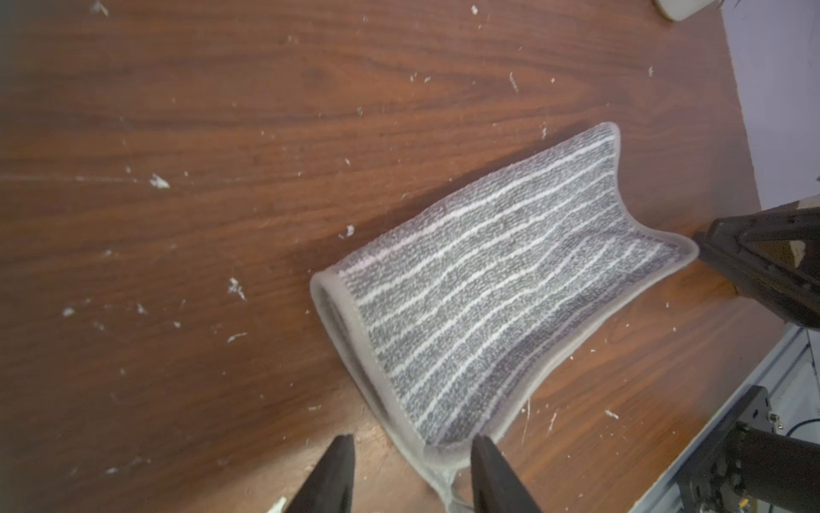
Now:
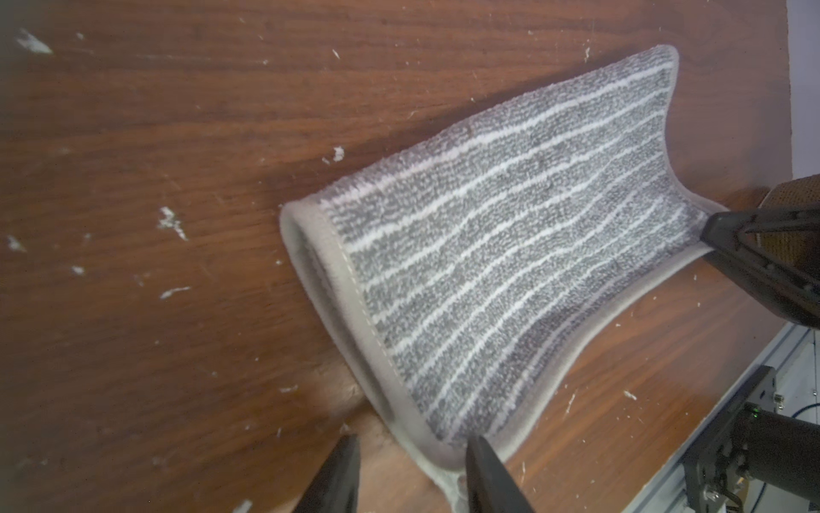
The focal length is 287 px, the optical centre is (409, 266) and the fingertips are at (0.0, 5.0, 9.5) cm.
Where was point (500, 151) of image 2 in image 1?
[470, 220]
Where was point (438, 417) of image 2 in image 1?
[427, 427]
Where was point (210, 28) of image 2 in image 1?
[264, 156]
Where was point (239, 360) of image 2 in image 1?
[279, 385]
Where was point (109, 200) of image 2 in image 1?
[198, 276]
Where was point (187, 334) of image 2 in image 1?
[243, 366]
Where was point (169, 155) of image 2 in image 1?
[236, 242]
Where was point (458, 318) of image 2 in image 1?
[442, 348]
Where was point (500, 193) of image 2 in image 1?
[473, 250]
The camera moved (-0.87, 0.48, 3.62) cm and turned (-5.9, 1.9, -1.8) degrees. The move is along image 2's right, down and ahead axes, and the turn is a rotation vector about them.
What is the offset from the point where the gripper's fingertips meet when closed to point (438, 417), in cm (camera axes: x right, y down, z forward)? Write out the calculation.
Match in image 1: (427, 427)
Lens distortion: small, but non-square pixels can throw off triangulation
Depth ≈ 11.1 cm
Right of the camera ≈ 1.1 cm
Down from the camera ≈ 5.5 cm
Offset = (right, down, depth) - fingertips = (1.1, 5.5, 11.1) - (0.0, 5.0, 9.5) = (1.1, 0.5, 1.6) cm
If I closed now, would that point be between the fingertips? maybe
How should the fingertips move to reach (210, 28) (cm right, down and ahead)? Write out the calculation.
Match in image 1: (264, 156)
Lens distortion: small
Corrected for the turn = (264, 156) rotated by (5.9, -1.9, 1.8) degrees = (249, 113)
Disparity in y = 113 - 28 = 85 px
Pixels from centre = 113 - 266 = -153 px
Depth = (focal length × move down - pixels from centre × move ahead) / disparity = (287 × 0.48 - (-153) × 3.62) / 85 = (137.76 - (-553.86)) / 85 = 691.62 / 85 = 8.1 cm
Right of the camera ≈ -5.6 cm
Down from the camera ≈ -6.3 cm
Offset = (right, down, depth) - fingertips = (-5.6, -6.3, 8.1) - (0.0, 5.0, 9.5) = (-5.6, -11.3, -1.4) cm
If I closed now, would that point be between the fingertips? no
